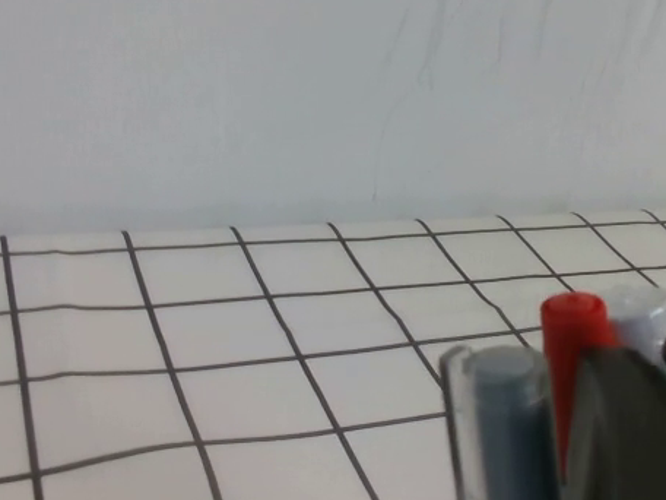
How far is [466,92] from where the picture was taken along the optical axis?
0.444m

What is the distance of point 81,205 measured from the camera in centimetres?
40.9

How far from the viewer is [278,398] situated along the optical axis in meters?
0.344

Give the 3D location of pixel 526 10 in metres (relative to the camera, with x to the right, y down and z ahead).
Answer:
(0.094, -0.117, 0.428)

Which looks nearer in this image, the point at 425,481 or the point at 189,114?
the point at 425,481

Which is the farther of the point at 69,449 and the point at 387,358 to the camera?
the point at 387,358

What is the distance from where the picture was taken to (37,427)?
31.0cm

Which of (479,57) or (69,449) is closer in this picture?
(69,449)

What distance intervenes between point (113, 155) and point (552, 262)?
232 millimetres

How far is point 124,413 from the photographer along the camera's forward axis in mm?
323

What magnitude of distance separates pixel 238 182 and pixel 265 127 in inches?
1.24

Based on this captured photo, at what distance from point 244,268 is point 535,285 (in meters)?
0.147

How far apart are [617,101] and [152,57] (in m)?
0.254

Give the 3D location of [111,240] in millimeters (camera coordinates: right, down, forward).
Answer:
(-103, -5, 420)

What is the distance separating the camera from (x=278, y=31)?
15.33 inches

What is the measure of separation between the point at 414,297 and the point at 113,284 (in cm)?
13.8

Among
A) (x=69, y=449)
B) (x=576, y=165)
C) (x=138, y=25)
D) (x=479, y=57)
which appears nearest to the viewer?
(x=69, y=449)

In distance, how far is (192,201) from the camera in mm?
428

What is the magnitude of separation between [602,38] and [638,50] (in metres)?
0.027

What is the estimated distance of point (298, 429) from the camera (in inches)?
12.97

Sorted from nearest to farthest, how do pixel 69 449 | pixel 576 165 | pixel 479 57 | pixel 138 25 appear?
pixel 69 449 → pixel 138 25 → pixel 479 57 → pixel 576 165

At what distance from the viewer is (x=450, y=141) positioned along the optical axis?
1.504 ft

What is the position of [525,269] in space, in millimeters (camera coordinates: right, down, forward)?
(100, 10, 461)
